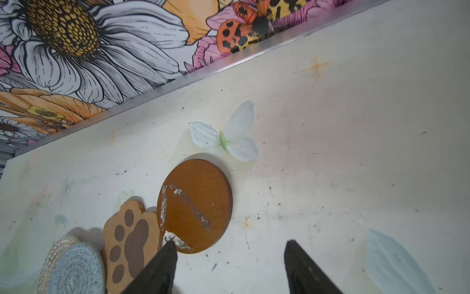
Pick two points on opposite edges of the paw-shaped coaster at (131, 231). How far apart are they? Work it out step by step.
Physical span: about 11.2 cm
Edges: (105, 267), (153, 212)
Apparent span = sqrt((153 - 105)^2 + (267 - 212)^2) = 73 px
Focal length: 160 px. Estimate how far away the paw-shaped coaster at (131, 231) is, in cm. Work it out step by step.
Depth = focal length * physical span / apparent span = 160 * 11.2 / 73 = 24.5 cm
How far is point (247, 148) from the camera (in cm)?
21.3
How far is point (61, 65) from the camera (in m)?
0.286
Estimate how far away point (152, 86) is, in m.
0.348
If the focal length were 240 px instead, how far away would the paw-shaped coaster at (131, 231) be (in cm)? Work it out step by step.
Depth = focal length * physical span / apparent span = 240 * 11.2 / 73 = 36.8 cm
